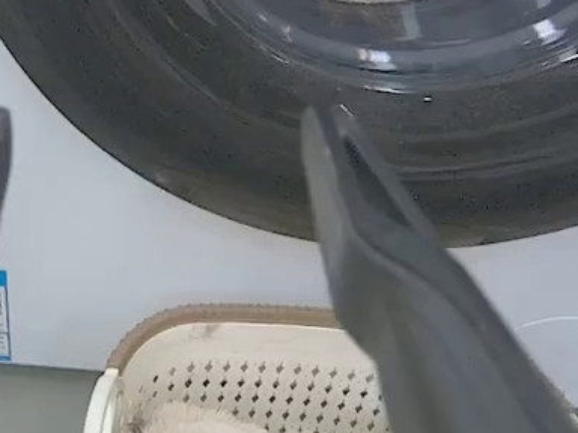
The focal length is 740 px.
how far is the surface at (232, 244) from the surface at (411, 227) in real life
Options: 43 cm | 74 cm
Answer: 43 cm
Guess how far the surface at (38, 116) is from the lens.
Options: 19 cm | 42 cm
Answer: 42 cm
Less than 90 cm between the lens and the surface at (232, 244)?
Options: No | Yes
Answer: Yes
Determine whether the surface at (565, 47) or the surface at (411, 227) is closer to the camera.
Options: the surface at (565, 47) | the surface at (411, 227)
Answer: the surface at (411, 227)
